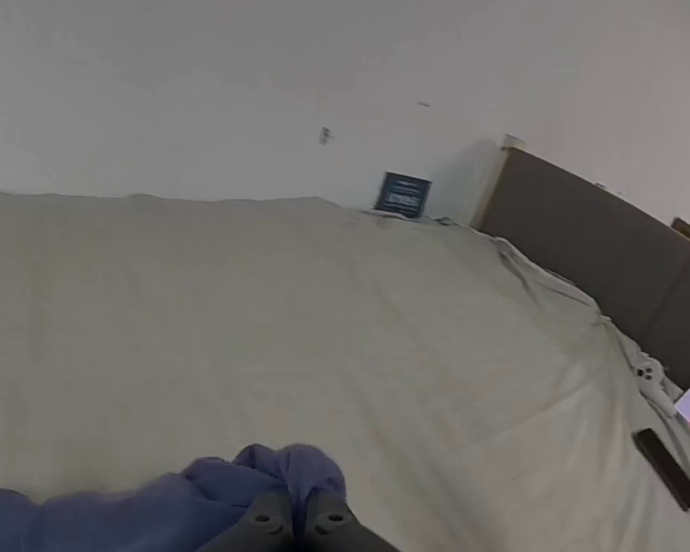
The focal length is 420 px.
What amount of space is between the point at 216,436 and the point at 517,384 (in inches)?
16.79

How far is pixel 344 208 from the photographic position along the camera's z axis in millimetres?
1051

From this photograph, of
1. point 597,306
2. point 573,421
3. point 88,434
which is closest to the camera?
point 88,434

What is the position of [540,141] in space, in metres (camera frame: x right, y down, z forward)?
(0.720, -0.497, 1.394)

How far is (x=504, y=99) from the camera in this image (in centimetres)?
121.9

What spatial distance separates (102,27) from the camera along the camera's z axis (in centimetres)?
63.9

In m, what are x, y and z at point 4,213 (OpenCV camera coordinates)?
(-0.571, -0.121, 0.547)

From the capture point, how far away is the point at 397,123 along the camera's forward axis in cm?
108.7

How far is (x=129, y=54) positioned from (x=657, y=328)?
4.155 ft

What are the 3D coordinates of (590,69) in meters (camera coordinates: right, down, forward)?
(0.965, -0.810, 1.339)

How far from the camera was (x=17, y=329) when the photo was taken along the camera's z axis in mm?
340

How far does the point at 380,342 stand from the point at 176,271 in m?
0.30

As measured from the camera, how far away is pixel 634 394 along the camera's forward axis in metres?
0.65

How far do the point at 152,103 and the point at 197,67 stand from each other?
0.12 metres

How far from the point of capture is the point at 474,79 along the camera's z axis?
1129mm

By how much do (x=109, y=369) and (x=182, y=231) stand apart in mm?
375

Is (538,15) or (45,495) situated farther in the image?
(538,15)

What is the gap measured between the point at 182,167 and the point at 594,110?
5.187 ft

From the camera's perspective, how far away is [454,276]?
33.23 inches

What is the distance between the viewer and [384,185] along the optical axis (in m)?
1.17

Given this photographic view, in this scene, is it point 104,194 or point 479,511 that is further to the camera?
point 104,194

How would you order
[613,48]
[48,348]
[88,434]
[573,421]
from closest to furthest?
1. [88,434]
2. [48,348]
3. [573,421]
4. [613,48]
